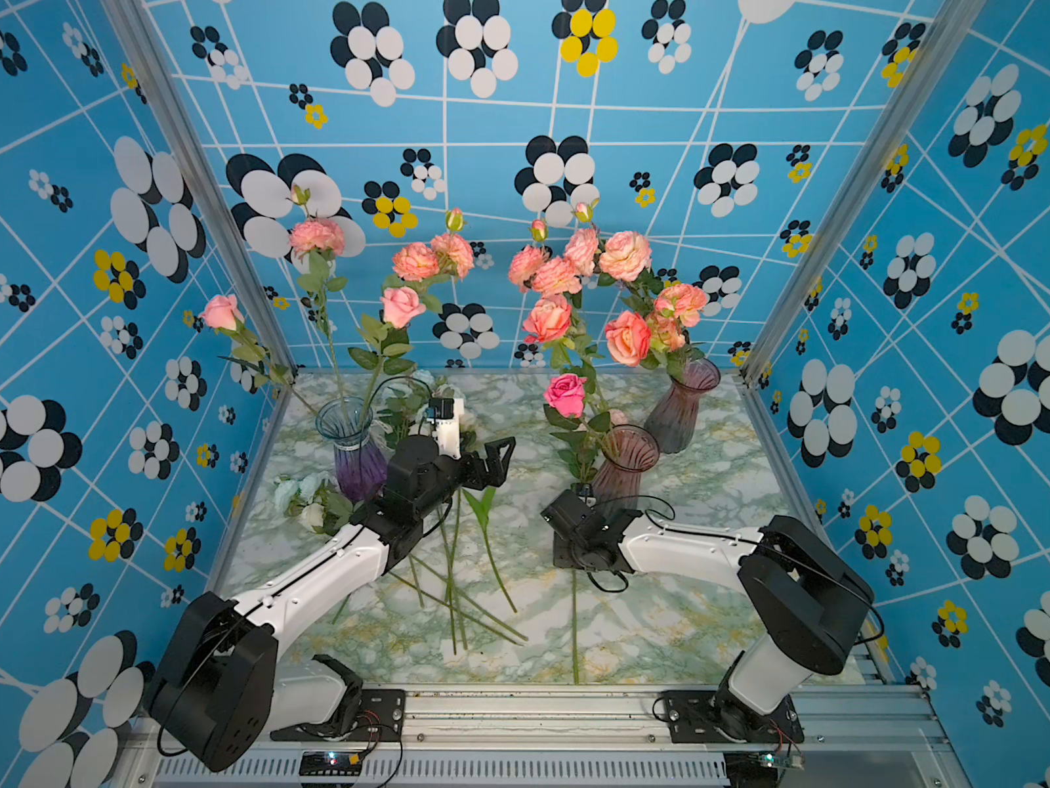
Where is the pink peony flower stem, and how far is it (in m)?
(583, 250), 0.747 m
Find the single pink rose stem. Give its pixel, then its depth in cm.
(628, 334), 68.7 cm
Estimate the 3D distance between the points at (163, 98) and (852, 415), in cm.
132.5
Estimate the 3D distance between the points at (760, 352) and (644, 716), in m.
0.86
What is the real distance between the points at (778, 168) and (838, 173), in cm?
11.1
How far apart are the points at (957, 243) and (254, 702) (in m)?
1.07
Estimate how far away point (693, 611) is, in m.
0.85
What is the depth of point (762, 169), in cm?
88.1
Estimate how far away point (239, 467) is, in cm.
105.3
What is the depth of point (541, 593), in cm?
88.1
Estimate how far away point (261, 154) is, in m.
0.86
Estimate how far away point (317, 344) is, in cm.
120.8
